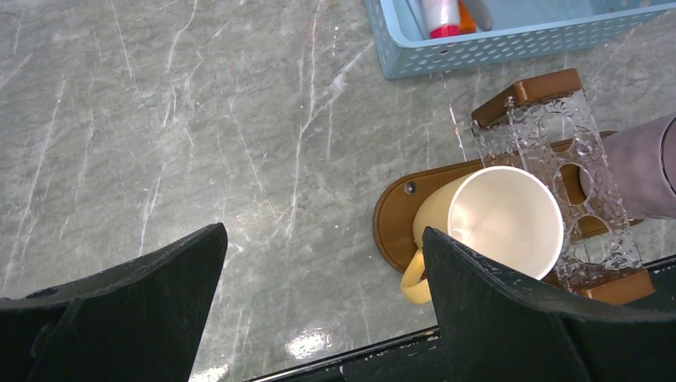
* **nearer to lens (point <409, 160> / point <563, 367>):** point <563, 367>
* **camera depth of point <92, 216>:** 314 millimetres
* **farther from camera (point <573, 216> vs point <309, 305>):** point <309, 305>
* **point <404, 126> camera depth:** 360 millimetres
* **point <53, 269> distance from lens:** 305 millimetres
